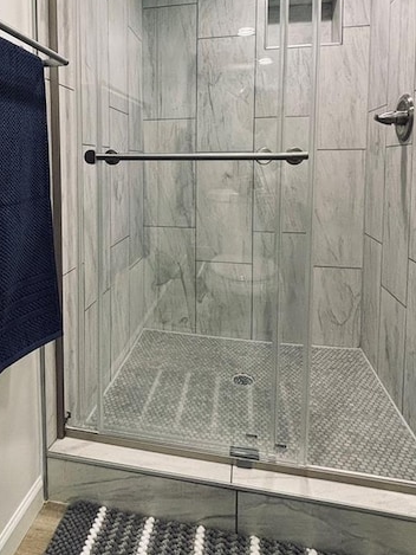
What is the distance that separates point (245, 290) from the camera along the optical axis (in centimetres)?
152

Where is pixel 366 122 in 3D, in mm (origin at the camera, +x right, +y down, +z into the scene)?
(810, -817, 2222)

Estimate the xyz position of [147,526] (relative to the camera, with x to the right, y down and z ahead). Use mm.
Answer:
(-189, 678, 1362)

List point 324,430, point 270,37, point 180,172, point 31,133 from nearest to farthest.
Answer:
1. point 31,133
2. point 270,37
3. point 180,172
4. point 324,430

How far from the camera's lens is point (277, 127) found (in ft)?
4.11

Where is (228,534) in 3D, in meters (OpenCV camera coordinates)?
(0.04, 0.69, 1.38)

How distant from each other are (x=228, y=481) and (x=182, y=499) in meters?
0.15

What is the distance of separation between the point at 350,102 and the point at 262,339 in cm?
143

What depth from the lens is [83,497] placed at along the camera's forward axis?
1.43 m

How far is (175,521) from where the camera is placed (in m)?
1.39

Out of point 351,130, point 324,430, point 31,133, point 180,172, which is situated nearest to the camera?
point 31,133

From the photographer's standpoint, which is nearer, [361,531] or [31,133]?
[31,133]

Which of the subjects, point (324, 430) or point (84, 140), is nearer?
point (84, 140)

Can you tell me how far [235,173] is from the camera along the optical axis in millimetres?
1401

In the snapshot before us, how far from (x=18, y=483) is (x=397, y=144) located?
6.05 feet

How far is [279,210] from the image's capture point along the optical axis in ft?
4.49

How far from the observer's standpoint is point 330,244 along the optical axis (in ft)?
7.93

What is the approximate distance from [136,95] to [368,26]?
147cm

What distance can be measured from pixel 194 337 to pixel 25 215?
85 centimetres

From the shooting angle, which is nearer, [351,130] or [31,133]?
[31,133]

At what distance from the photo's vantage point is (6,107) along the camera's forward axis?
820mm

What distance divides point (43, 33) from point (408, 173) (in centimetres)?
146

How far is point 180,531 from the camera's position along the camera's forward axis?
1.36 meters
